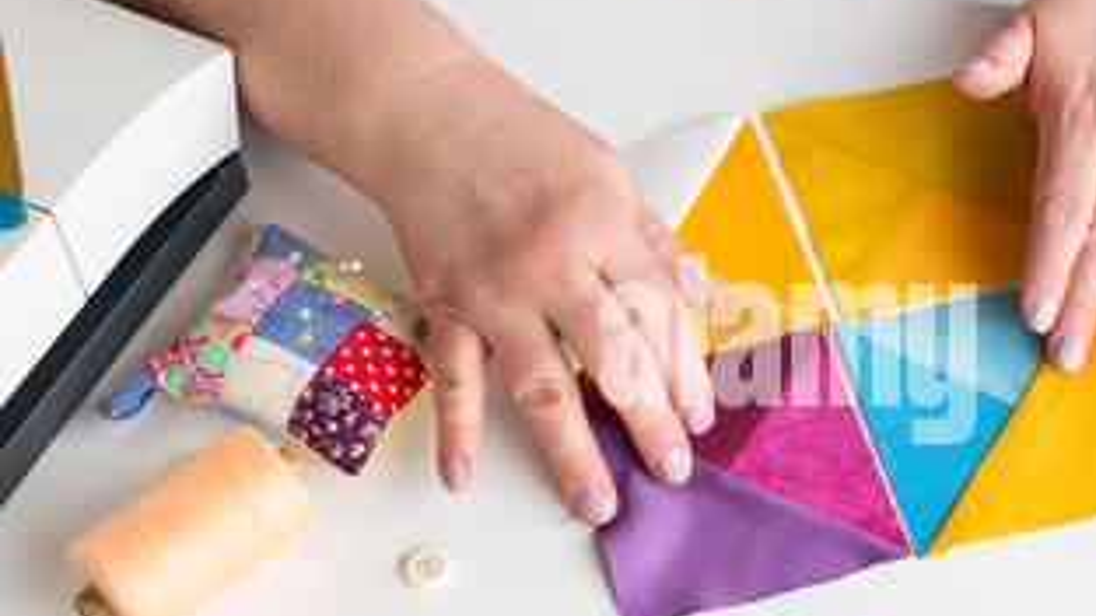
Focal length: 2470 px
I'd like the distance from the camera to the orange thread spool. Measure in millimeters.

648 mm

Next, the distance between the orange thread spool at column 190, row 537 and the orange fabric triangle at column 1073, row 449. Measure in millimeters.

243 mm

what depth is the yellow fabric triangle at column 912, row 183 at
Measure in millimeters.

750 mm

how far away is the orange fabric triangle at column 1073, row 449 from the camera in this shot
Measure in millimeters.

696 mm

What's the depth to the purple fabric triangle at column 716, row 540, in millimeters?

680 mm

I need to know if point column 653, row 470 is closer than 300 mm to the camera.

no

